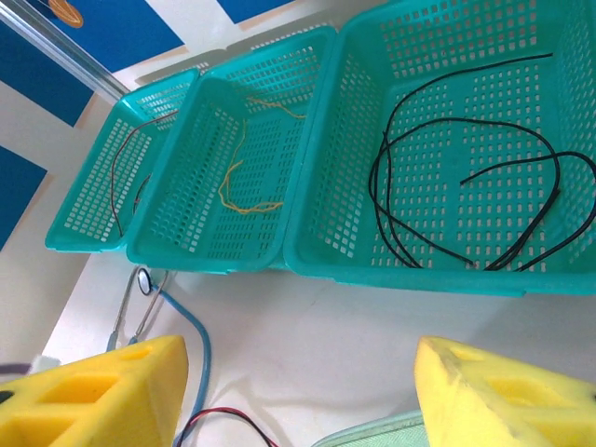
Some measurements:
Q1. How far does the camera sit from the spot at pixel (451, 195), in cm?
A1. I'd estimate 40.0 cm.

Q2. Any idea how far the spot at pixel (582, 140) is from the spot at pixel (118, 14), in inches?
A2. Straight line: 28.0 in.

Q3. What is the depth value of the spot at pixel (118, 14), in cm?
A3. 63.7 cm.

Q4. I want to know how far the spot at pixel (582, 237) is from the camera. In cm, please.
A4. 28.5 cm from the camera.

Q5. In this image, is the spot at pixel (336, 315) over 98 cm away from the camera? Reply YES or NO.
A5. NO

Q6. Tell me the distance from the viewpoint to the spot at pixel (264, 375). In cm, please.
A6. Somewhere near 42.4 cm.

